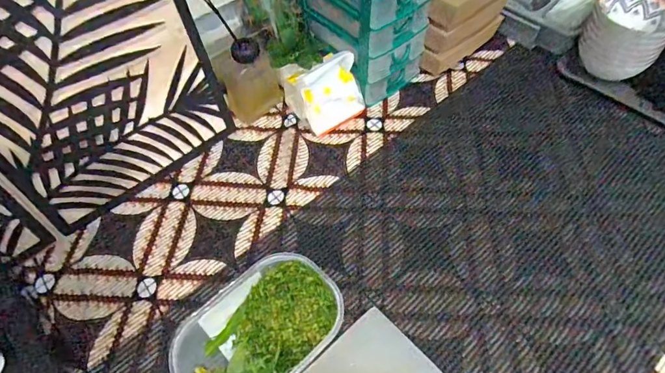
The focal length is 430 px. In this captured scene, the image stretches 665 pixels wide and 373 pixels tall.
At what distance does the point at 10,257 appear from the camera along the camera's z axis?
1.894 ft

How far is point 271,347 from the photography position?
1.638ft

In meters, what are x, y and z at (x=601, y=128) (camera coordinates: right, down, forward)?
(0.434, -0.093, 0.702)

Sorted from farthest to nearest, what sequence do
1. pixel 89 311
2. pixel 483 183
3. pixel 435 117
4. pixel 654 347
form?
1. pixel 435 117
2. pixel 483 183
3. pixel 89 311
4. pixel 654 347

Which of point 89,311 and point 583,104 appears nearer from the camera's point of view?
point 89,311

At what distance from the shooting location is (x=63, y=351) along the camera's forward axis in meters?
0.526

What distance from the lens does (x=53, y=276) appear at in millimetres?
595

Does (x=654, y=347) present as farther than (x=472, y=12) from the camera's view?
No

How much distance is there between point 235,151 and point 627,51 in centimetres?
65.7

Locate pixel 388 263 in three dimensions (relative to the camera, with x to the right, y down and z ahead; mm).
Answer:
(74, 103, 579)

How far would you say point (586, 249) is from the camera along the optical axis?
58.1 centimetres

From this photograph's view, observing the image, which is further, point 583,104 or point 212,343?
point 583,104

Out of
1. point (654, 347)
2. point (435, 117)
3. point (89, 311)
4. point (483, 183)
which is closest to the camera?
point (654, 347)

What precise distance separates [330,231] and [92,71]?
0.371 metres

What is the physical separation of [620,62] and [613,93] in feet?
0.180

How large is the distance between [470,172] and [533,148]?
0.123m

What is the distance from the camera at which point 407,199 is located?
2.095 ft

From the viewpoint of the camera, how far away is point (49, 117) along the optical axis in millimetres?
539

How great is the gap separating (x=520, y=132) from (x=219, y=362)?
572 mm

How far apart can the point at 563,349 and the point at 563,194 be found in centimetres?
23.2

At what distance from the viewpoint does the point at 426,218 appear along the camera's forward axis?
2.034 feet

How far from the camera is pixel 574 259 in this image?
0.569 m

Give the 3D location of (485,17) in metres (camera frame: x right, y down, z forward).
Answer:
(0.276, -0.306, 0.786)
